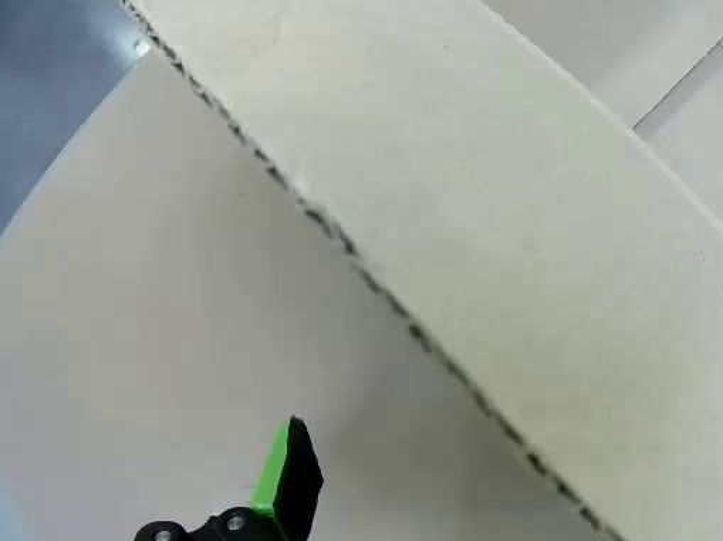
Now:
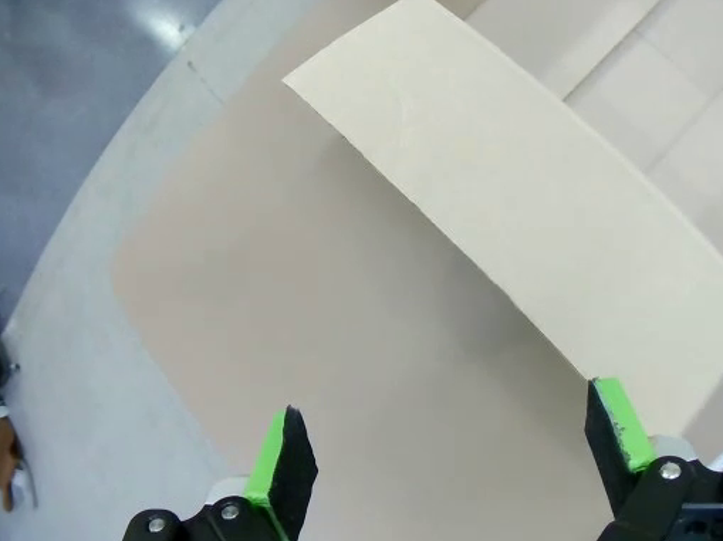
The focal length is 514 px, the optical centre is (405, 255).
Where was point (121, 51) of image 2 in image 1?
[75, 65]
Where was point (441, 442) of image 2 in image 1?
out of view
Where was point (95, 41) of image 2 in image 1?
[51, 52]
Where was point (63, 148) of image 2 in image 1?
[7, 165]
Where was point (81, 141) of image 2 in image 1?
[25, 159]
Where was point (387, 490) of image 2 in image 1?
out of view
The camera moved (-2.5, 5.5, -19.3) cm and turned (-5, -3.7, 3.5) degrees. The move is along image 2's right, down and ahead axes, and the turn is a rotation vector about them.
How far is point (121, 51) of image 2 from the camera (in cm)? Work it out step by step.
Same point in image 1: (75, 65)
Lens distortion: too large to triangulate
Depth ~ 175.3 cm
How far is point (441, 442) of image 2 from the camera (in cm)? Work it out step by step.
Same point in image 1: out of view, so can't triangulate
Depth ~ 44.7 cm
